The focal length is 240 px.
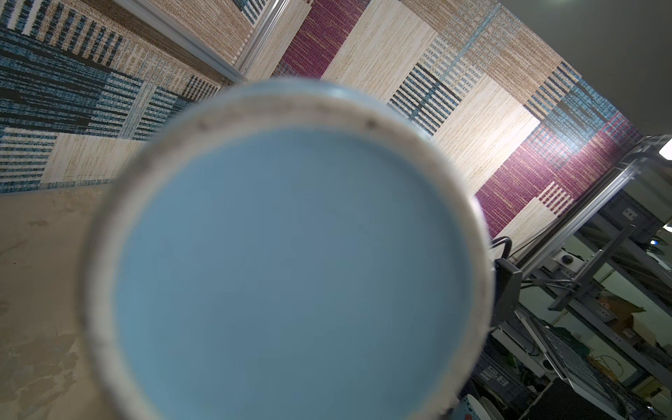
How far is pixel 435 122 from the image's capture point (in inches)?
26.75

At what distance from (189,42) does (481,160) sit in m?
0.787

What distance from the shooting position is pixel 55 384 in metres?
0.278

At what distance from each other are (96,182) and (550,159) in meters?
1.199

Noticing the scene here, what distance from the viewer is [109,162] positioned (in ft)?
1.859

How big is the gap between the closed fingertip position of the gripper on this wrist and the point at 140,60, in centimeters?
63.0

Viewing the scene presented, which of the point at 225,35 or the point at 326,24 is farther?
the point at 326,24

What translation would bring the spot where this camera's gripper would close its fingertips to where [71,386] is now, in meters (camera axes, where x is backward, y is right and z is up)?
(-0.191, -0.303, -0.158)

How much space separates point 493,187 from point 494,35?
1.249 ft

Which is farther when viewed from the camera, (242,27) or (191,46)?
(242,27)

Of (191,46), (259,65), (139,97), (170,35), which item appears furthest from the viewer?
(259,65)

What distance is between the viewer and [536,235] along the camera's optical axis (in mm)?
708

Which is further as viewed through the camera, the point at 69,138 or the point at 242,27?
the point at 242,27

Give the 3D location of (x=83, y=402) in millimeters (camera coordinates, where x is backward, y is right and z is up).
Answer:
(-281, -285, -224)

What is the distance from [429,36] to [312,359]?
0.800 metres

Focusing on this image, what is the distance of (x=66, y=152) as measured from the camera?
0.474 metres

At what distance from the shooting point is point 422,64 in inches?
25.96

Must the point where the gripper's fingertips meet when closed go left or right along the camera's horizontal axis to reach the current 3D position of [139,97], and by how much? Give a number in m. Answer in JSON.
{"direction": "left", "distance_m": 0.414}

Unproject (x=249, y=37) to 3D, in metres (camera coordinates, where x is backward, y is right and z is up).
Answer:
(-0.695, -0.215, 0.455)

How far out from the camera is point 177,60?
55.3 centimetres

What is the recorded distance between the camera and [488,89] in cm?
64.9

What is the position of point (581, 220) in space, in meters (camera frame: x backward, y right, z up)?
(-0.658, 0.724, -0.046)

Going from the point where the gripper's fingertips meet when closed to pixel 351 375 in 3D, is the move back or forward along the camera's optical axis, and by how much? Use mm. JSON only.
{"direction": "back", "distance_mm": 37}

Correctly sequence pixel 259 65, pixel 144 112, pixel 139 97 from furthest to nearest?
pixel 259 65, pixel 144 112, pixel 139 97

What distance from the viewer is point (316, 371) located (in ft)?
0.227

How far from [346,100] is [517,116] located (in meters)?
0.834

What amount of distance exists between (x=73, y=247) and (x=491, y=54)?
40.14 inches
